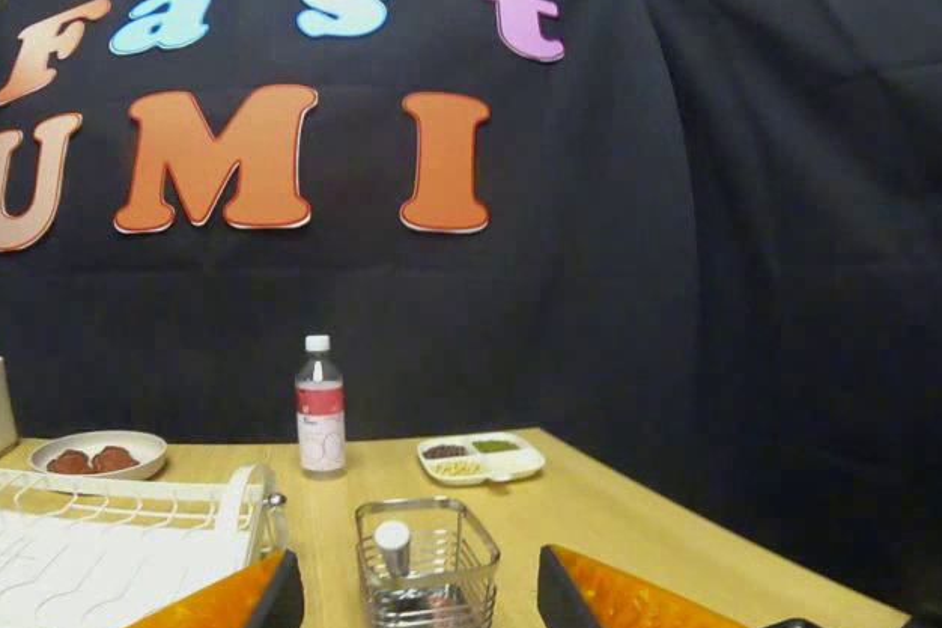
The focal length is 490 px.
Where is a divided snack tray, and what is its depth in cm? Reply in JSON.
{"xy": [479, 457], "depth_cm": 61.5}
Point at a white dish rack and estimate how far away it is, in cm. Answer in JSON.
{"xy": [33, 533], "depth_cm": 33.0}
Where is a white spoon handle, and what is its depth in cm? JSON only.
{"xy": [393, 539], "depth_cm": 19.4}
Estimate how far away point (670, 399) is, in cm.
83.6
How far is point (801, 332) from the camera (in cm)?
65.0
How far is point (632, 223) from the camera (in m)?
0.824
